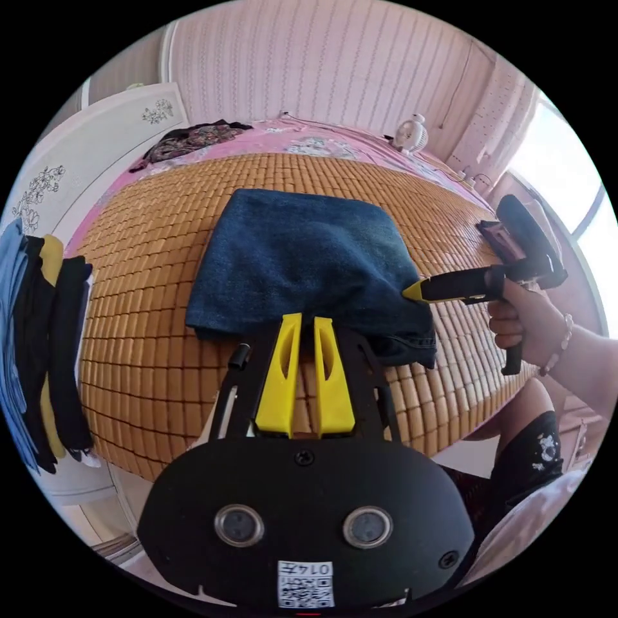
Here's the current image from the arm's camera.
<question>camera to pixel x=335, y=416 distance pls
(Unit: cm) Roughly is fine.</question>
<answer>From where the picture was taken, pixel x=335, y=416 is about 6 centimetres away.</answer>
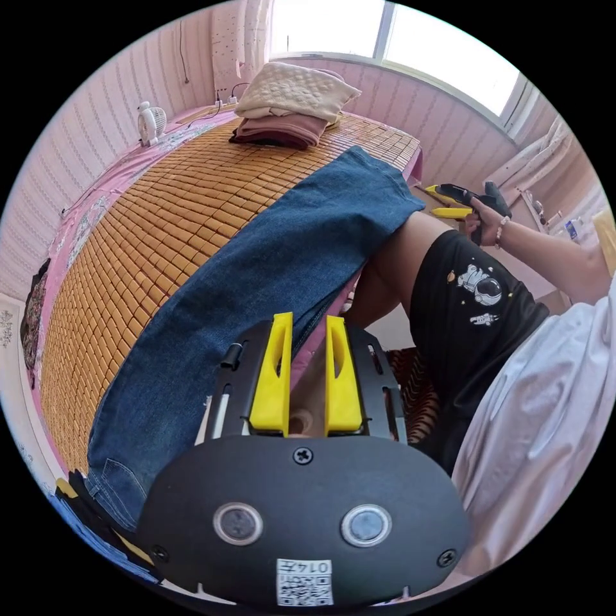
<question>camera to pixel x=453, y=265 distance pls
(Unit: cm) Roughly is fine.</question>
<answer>From where the picture was taken, pixel x=453, y=265 is about 21 centimetres away.</answer>
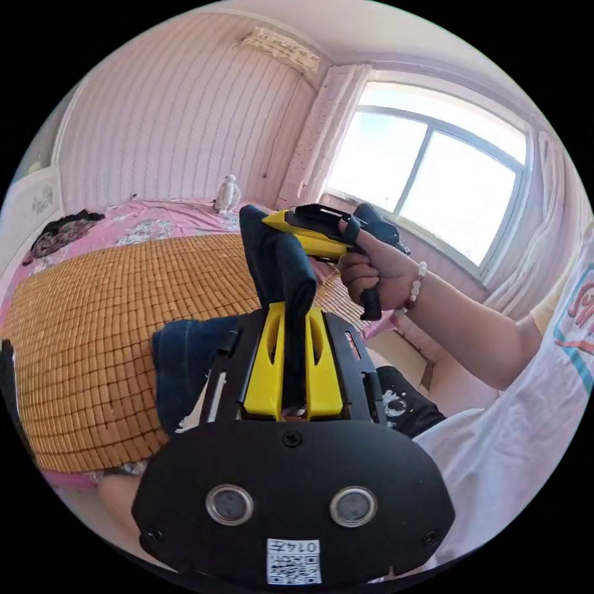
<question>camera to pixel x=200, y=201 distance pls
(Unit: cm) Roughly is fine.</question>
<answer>From where the picture was taken, pixel x=200, y=201 is about 133 centimetres away.</answer>
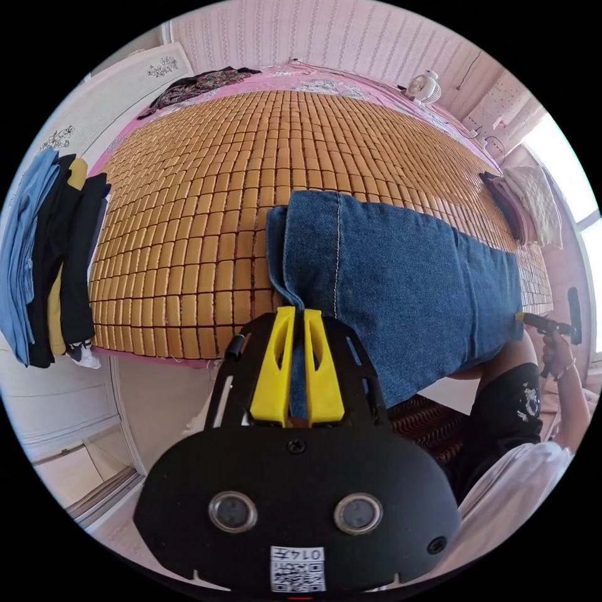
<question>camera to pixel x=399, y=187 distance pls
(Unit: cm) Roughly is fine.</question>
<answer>From where the picture was taken, pixel x=399, y=187 is about 25 centimetres away.</answer>
